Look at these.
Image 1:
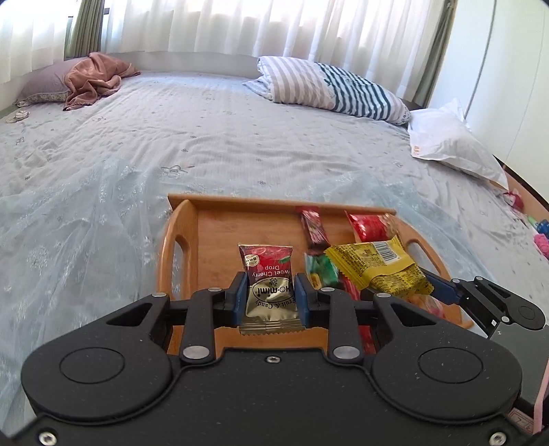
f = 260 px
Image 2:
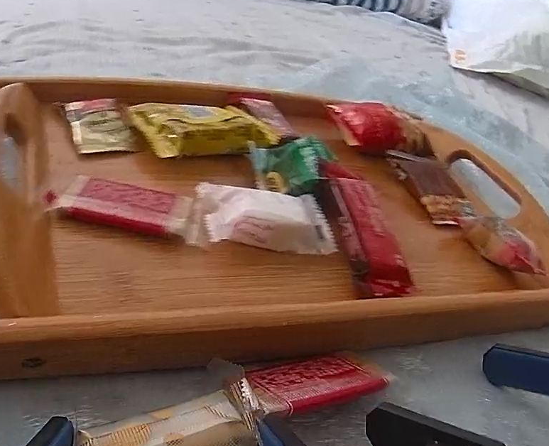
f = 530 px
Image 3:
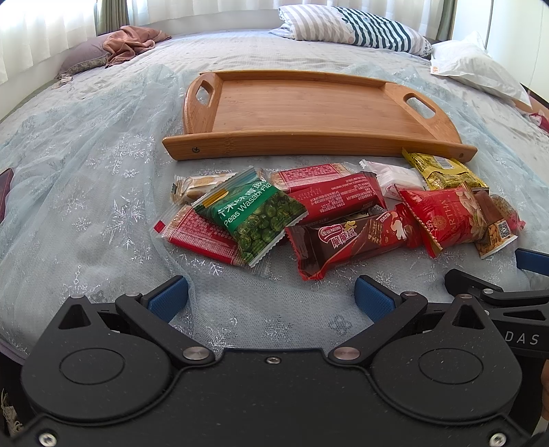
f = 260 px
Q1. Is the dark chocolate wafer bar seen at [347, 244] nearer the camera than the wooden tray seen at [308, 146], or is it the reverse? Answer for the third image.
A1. the dark chocolate wafer bar

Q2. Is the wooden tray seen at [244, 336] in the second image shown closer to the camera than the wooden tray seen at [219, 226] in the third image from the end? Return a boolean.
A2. true

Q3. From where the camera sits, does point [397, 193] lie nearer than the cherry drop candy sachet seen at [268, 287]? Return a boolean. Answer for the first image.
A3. false

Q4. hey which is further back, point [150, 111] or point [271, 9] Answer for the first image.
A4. point [271, 9]

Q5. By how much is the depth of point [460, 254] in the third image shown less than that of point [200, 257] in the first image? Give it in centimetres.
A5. 11.3 cm

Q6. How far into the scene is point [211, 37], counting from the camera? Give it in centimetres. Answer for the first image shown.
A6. 120.4 cm

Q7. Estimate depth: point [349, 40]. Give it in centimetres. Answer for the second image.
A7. 90.8 cm

